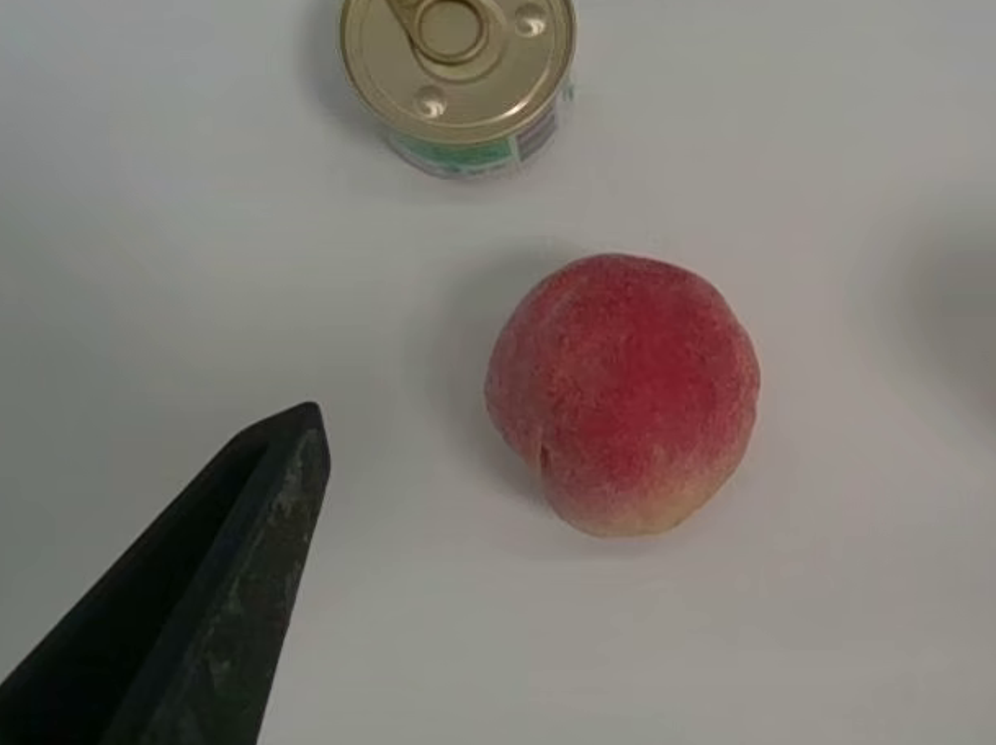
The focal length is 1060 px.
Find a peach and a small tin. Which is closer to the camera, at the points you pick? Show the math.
Peach: pixel (622, 366), depth: about 24.8 cm
Small tin: pixel (455, 7), depth: about 29.7 cm
Depths: 24.8 < 29.7
Closer: peach
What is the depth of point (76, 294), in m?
0.32
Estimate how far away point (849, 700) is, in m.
0.31
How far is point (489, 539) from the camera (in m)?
0.32
